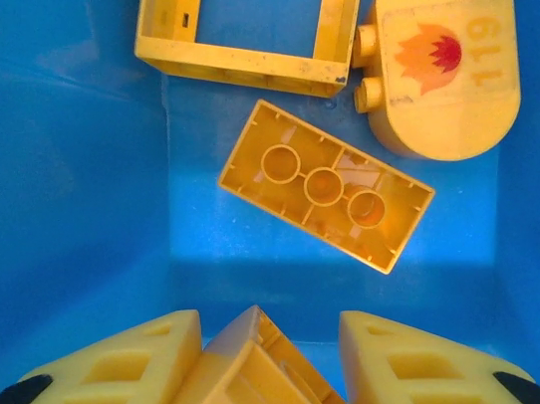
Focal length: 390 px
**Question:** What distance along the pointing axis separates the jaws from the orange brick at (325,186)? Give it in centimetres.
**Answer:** 4.5 cm

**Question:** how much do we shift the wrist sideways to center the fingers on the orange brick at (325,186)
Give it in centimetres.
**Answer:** right 1.8 cm

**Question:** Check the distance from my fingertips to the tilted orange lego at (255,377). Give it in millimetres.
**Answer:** 33 mm

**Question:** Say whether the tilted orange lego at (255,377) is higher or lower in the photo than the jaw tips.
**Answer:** lower

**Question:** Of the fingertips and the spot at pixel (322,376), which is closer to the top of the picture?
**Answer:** the fingertips

